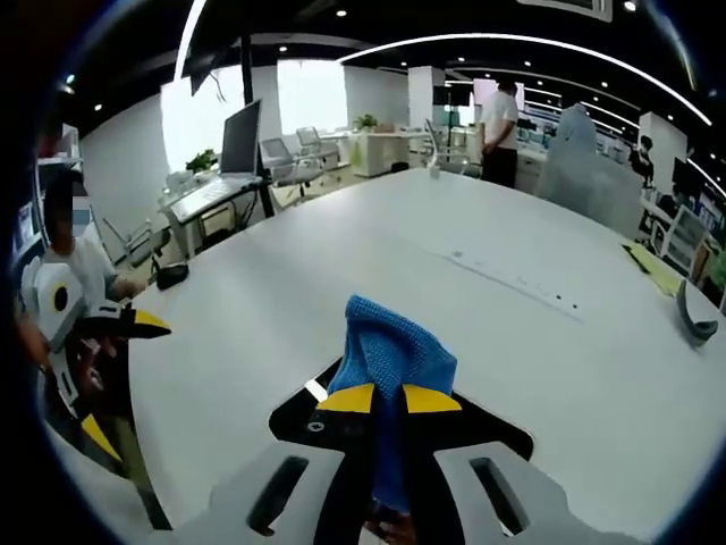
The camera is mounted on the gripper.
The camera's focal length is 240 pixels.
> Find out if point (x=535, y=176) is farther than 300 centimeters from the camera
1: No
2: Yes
1
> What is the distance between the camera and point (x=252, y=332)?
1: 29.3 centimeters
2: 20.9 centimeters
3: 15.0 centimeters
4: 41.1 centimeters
1
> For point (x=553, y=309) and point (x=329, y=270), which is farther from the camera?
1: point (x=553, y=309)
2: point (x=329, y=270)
2
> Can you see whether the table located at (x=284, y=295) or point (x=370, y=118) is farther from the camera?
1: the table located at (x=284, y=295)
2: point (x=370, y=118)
2
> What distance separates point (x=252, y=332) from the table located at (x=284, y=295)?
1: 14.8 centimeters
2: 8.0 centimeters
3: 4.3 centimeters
2
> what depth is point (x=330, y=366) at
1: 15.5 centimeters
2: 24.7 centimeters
2
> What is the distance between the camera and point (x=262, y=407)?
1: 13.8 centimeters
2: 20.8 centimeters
2
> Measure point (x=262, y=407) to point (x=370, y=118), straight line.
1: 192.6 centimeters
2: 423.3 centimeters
2
